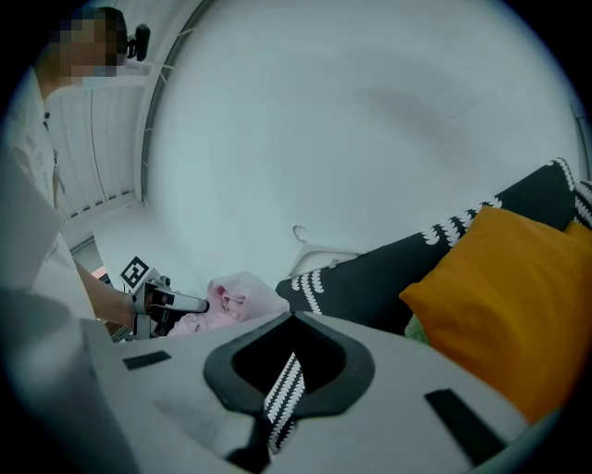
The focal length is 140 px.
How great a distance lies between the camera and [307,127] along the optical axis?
0.402 meters

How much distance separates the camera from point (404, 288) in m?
0.376

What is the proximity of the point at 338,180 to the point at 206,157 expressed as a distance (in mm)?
759

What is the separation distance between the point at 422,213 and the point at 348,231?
25.8 centimetres

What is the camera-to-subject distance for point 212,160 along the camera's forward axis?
65.8 cm

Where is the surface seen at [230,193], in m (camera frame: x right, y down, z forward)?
(-0.343, -0.255, 0.683)

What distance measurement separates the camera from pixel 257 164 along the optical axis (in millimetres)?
548

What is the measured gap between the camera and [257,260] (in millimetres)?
763

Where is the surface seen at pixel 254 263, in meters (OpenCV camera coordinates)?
(-0.233, 0.127, 0.781)

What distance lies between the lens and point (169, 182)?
985mm

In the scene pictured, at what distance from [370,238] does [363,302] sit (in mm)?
241

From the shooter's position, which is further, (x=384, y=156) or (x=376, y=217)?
(x=376, y=217)

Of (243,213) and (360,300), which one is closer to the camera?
(360,300)

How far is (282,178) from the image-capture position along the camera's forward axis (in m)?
0.526

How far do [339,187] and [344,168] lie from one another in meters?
0.064

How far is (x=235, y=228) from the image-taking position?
0.761 m

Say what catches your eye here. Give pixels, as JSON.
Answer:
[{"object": "cloth", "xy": [237, 297]}]

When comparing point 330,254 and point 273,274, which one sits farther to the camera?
point 273,274
